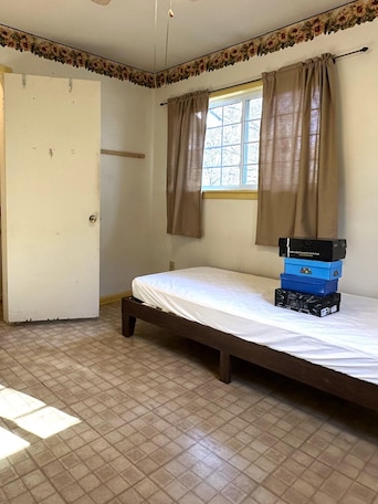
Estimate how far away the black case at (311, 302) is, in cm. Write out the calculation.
Edge pixels: (274, 301), (340, 305)
Real size: about 38.6 cm
Apparent size = sqrt((340 - 274)^2 + (305 - 301)^2) = 66 px
Focal length: about 350 px
Depth = focal length * real size / apparent size = 350 * 38.6 / 66 = 204.7 cm
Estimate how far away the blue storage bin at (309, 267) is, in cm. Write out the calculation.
Edge pixels: (283, 267), (342, 270)
Real size: about 34.6 cm
Apparent size = sqrt((342 - 283)^2 + (270 - 267)^2) = 59 px
Depth = focal length * real size / apparent size = 350 * 34.6 / 59 = 205.3 cm
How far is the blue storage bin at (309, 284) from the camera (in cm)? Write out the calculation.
Edge pixels: (280, 282), (337, 288)
Real size: about 34.0 cm
Apparent size = sqrt((337 - 280)^2 + (288 - 282)^2) = 57 px
Depth = focal length * real size / apparent size = 350 * 34.0 / 57 = 208.8 cm
